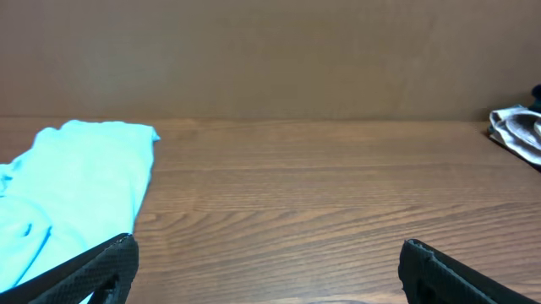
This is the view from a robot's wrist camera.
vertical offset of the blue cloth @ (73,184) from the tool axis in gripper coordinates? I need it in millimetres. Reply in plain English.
The gripper's vertical error to the blue cloth @ (73,184), expressed in its own frame, is 129 millimetres down.
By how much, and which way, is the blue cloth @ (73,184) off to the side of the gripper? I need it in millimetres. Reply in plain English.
Seen from the wrist camera, the blue cloth @ (73,184) is offset from the fingertips by 268 millimetres to the left.
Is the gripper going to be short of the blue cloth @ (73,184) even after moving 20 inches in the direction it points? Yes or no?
No
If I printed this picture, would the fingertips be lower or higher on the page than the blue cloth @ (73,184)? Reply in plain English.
The fingertips are lower in the picture.
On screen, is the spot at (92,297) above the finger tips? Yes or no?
No.
